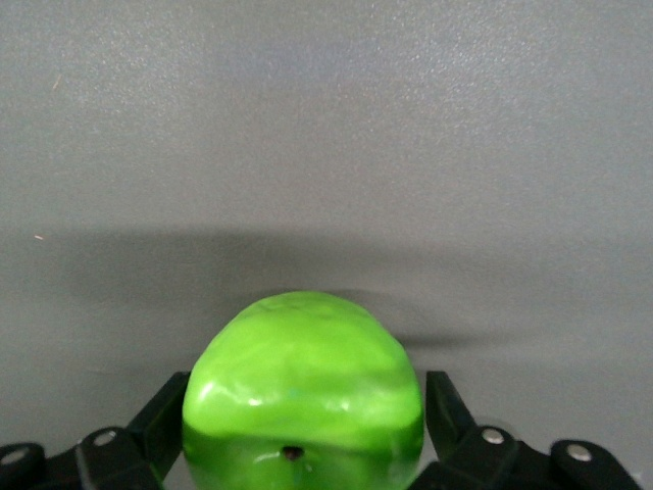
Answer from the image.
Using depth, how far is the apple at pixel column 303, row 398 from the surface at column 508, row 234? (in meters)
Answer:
0.106 meters
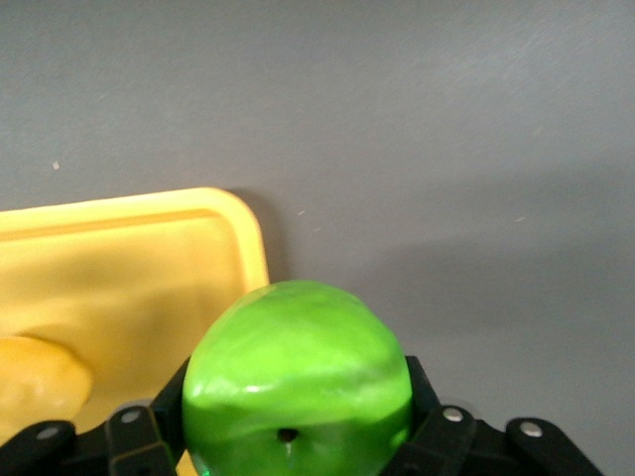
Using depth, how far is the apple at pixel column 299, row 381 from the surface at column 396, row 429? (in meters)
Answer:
0.036 meters
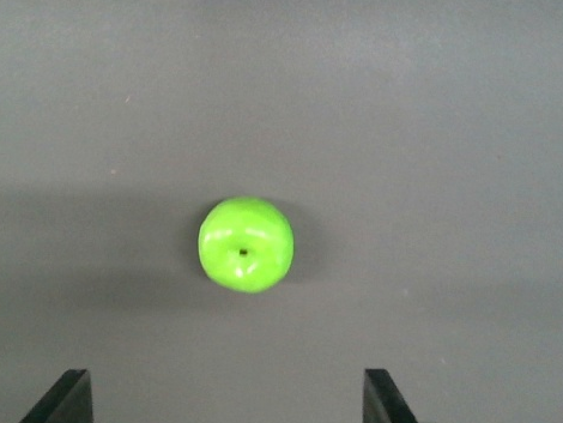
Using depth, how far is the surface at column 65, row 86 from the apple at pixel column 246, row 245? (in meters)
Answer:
0.205 meters
